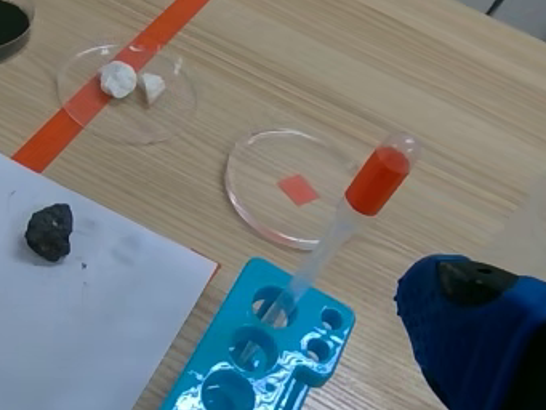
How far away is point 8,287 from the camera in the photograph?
11.58 inches

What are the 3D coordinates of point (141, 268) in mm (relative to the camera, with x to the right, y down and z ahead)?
(-69, 33, 323)

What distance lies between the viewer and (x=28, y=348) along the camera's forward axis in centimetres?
27.8

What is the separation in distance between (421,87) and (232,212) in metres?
0.207

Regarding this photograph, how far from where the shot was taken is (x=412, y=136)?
453 mm

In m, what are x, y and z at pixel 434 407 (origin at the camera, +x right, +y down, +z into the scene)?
(0.083, 0.104, 0.324)

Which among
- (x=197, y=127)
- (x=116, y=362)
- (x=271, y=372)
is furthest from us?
(x=197, y=127)

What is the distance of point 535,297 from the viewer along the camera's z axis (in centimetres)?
9.0

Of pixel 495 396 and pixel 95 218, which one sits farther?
pixel 95 218

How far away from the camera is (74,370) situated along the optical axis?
278mm

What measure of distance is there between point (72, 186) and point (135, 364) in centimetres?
11.2

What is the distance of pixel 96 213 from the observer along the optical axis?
1.102 ft

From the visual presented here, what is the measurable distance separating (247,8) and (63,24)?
0.470 feet

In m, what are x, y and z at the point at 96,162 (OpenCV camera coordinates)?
(-0.103, -0.025, 0.360)

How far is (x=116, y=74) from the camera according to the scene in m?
0.390

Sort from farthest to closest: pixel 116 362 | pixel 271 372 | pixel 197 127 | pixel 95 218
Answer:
pixel 197 127 > pixel 95 218 > pixel 116 362 > pixel 271 372

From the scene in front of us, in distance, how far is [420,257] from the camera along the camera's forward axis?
38.6 cm

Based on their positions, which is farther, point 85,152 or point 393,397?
point 85,152

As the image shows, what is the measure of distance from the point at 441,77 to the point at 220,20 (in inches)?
6.92

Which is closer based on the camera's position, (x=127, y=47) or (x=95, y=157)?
(x=95, y=157)

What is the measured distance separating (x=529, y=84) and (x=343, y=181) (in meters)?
0.223

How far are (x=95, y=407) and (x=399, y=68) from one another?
13.73 inches

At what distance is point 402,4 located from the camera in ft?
1.835
